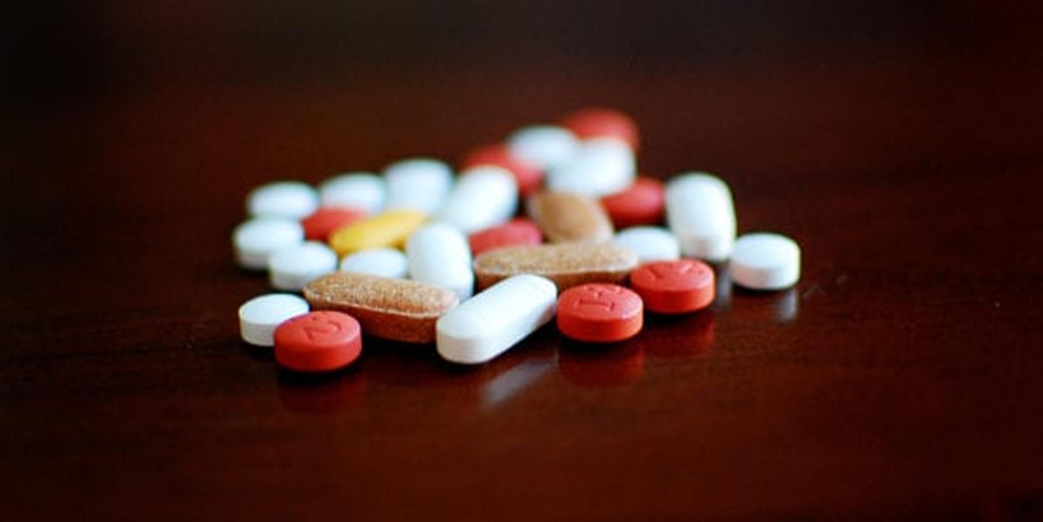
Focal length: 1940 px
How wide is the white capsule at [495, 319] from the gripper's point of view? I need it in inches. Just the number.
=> 0.3
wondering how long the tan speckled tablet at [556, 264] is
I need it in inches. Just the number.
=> 0.7
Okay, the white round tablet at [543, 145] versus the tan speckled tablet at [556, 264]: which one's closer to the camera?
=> tan speckled tablet
